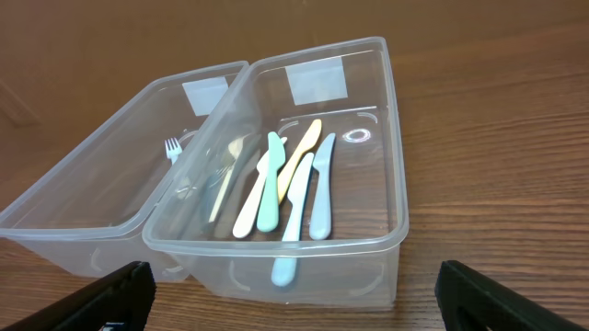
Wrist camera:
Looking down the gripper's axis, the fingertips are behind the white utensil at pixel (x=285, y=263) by 3 in.
